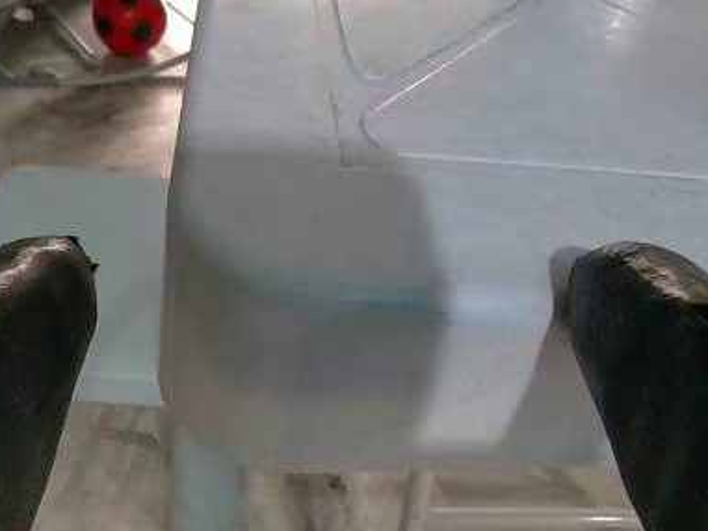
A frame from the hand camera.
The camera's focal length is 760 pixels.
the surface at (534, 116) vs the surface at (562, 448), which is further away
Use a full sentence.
Comparing how far the surface at (534, 116) and the surface at (562, 448) are from the camera, the farther is the surface at (534, 116).
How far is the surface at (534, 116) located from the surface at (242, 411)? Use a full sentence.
The real-world distance between the surface at (534, 116) and the surface at (242, 411) is approximately 77 mm.
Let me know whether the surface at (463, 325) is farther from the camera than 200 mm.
nope
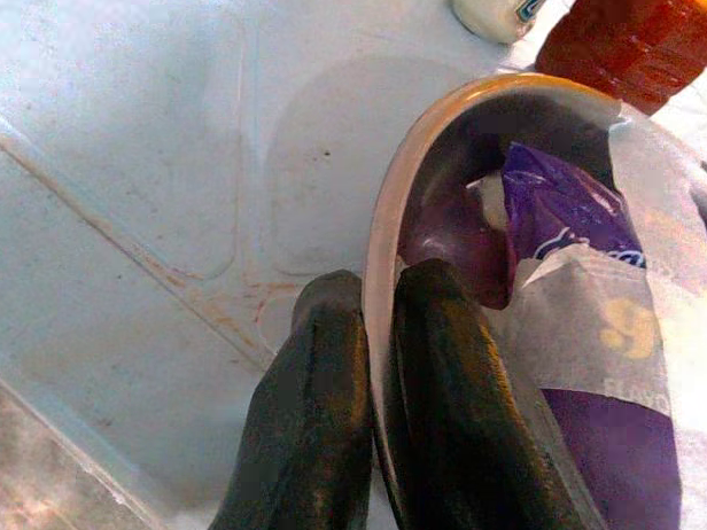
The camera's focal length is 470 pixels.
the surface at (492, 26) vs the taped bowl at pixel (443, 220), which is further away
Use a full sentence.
Comparing how far the surface at (492, 26) and the taped bowl at pixel (443, 220) are from the camera, the farther is the surface at (492, 26).
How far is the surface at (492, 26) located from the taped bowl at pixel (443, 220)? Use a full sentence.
The real-world distance between the surface at (492, 26) and the taped bowl at pixel (443, 220) is approximately 139 mm.
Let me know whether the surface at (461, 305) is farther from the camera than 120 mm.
nope
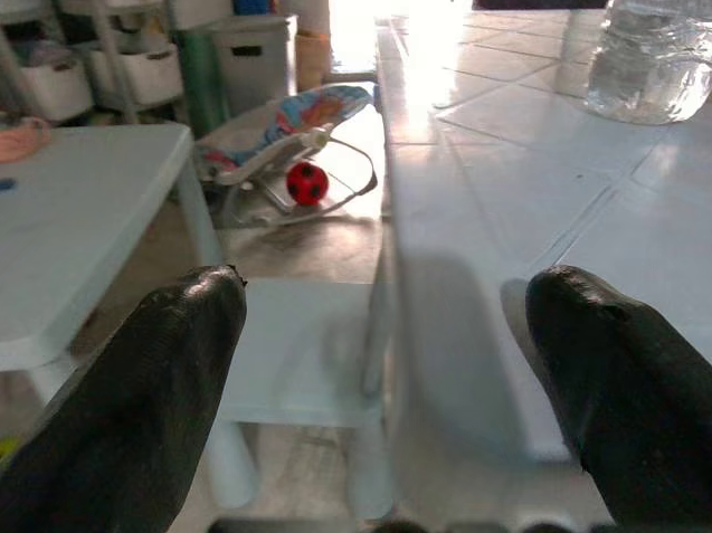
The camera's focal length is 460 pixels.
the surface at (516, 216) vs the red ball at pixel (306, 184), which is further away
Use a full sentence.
Comparing how far the surface at (516, 216) and the red ball at pixel (306, 184) are from the camera, the farther is the red ball at pixel (306, 184).
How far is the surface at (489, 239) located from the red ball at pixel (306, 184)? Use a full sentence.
The real-world distance between the surface at (489, 239) and the red ball at pixel (306, 184) is approximately 1221 mm.
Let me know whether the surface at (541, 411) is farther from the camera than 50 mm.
yep
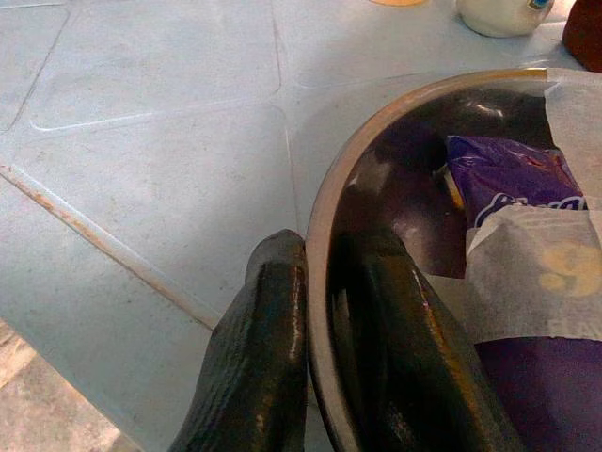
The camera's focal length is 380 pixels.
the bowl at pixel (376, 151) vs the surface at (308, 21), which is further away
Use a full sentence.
Comparing how far the bowl at pixel (376, 151) and the surface at (308, 21) are from the camera, the farther is the surface at (308, 21).
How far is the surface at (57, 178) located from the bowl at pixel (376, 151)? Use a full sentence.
The real-world distance between the surface at (57, 178) and the bowl at pixel (376, 151) is approximately 114 mm.
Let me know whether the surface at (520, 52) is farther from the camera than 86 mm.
yep
